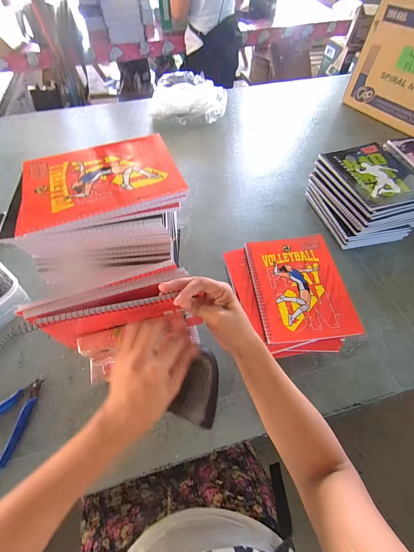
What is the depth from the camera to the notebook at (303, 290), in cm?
41.3
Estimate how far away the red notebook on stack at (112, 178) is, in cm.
32.7
